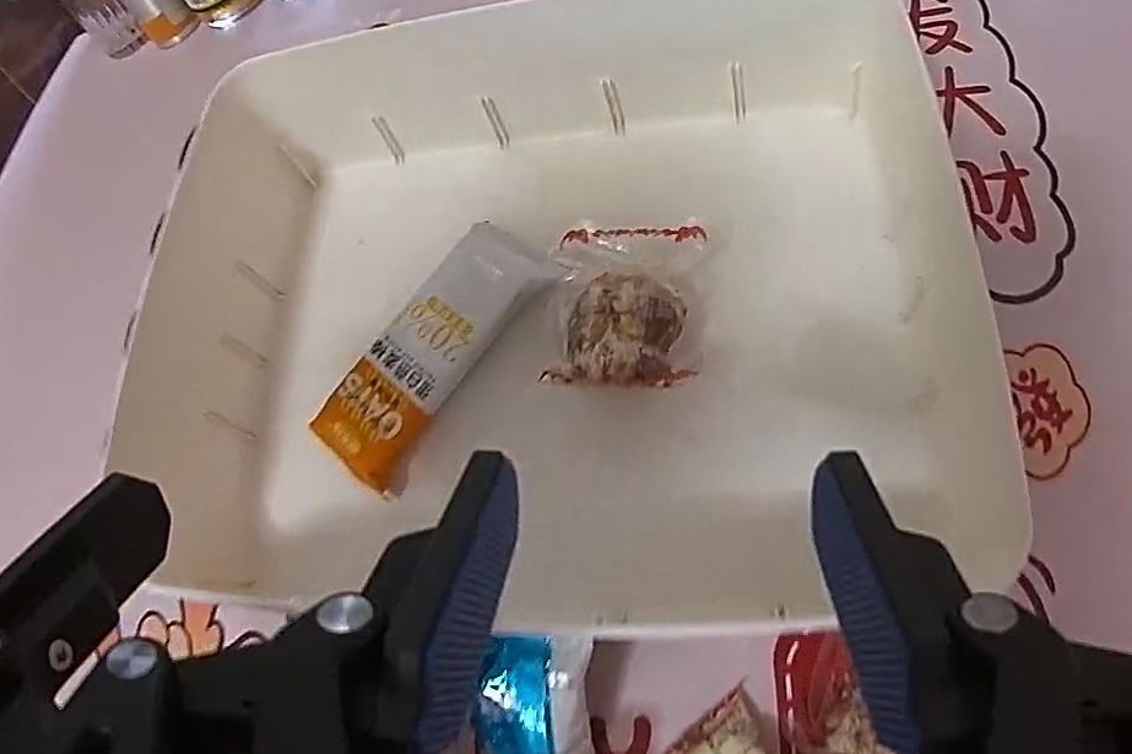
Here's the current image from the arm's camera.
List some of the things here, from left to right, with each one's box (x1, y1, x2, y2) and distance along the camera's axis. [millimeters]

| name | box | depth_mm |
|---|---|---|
| orange and white snack bar | [310, 222, 564, 495] | 289 |
| round snack in clear wrapper | [545, 222, 708, 387] | 287 |

